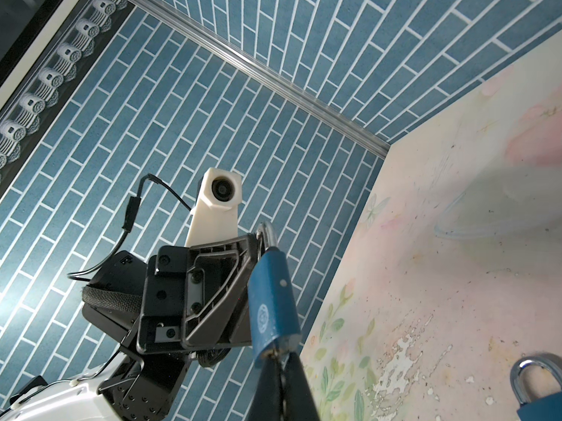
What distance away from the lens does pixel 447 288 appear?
1.052 ft

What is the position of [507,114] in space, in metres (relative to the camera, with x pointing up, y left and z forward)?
(0.130, -0.328, 0.376)

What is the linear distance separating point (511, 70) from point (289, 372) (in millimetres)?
561

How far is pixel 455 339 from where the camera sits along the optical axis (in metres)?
0.28

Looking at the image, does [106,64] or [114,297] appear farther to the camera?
[106,64]

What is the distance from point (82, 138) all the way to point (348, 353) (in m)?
0.80

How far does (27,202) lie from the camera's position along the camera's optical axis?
62.7 centimetres

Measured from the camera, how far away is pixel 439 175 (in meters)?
0.46

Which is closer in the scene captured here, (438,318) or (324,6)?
(438,318)

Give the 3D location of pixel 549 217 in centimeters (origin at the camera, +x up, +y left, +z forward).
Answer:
(-0.7, -26.6, 25.2)

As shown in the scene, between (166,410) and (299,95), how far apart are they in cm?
74.2

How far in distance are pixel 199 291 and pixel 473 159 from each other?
436mm

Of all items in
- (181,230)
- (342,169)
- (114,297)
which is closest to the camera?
(114,297)

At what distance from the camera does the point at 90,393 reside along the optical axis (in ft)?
0.74

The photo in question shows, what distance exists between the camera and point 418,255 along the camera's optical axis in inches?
15.84

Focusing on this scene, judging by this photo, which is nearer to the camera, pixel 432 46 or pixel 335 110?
pixel 432 46

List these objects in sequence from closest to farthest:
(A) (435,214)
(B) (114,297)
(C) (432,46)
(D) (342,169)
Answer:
1. (B) (114,297)
2. (A) (435,214)
3. (C) (432,46)
4. (D) (342,169)

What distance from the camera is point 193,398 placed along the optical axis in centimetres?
63.0

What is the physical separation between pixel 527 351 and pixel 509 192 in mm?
176

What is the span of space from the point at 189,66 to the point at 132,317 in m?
0.72

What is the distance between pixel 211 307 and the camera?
0.463 ft

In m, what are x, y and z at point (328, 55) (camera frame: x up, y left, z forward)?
(0.337, -0.112, 0.609)

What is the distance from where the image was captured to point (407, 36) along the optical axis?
48.4 centimetres
